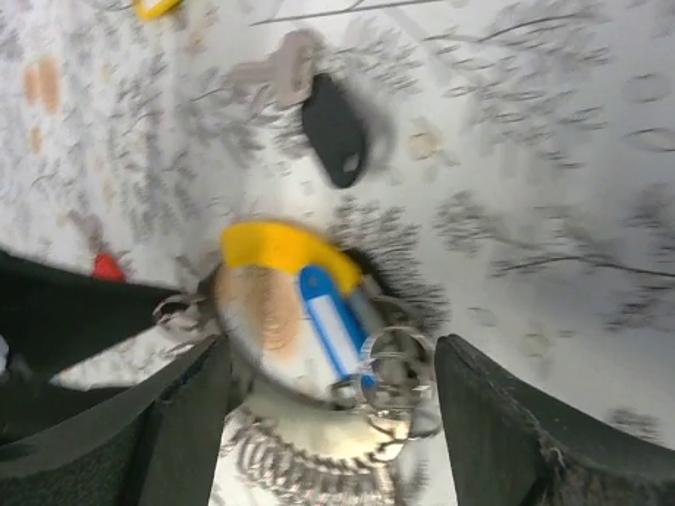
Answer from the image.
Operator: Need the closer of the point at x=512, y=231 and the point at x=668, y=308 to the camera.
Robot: point at x=668, y=308
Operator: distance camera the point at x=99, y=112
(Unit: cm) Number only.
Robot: 33.2
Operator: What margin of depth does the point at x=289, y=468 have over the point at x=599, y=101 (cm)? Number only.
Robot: 10.7
